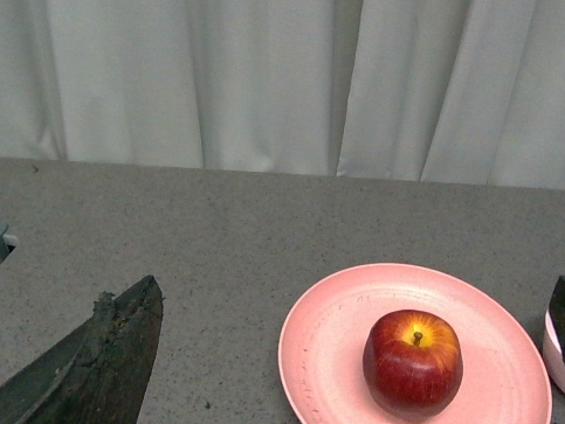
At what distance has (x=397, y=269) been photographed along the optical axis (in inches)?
19.25

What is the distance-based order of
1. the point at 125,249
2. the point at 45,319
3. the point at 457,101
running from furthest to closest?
the point at 457,101
the point at 125,249
the point at 45,319

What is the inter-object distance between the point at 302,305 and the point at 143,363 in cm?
36.0

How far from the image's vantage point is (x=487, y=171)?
2.227 ft

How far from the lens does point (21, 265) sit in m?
0.53

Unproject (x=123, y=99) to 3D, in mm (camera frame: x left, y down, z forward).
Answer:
(223, -158, 666)

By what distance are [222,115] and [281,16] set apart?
0.544 feet

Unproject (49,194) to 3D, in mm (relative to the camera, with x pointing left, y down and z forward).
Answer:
(318, -24, 653)

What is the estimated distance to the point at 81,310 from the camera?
1.564 ft

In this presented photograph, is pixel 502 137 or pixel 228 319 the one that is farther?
pixel 502 137

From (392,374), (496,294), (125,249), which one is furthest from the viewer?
(125,249)

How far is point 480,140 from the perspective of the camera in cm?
64.8

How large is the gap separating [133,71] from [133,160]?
0.14 meters

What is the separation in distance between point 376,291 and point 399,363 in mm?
152

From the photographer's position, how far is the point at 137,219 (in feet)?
1.99

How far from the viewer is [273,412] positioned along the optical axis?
38.3 centimetres

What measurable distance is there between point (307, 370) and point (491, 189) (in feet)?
1.44

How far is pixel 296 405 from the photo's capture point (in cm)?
35.8

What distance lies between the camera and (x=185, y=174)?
70.1 centimetres

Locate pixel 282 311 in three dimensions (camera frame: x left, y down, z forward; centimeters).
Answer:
(0.0, 10.1, 47.8)

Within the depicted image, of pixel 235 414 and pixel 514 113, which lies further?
pixel 514 113

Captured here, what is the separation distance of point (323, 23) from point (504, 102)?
0.871 feet

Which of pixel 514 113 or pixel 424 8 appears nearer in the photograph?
pixel 424 8
